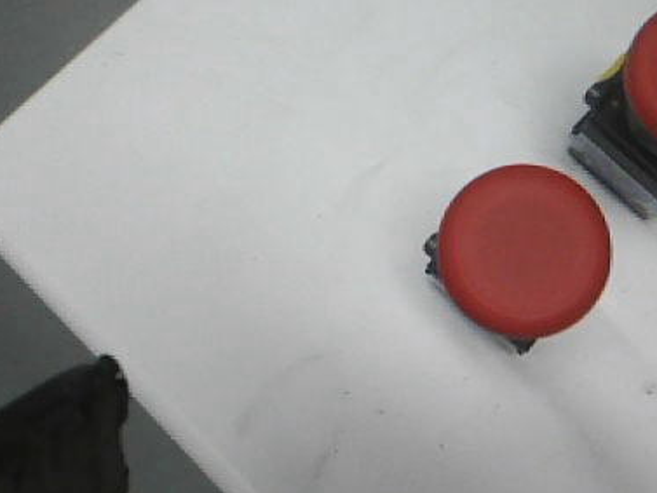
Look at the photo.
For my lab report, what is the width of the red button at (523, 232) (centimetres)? About 3.8 centimeters, judging by the image.
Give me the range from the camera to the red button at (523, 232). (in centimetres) Its depth is about 18.5 centimeters.
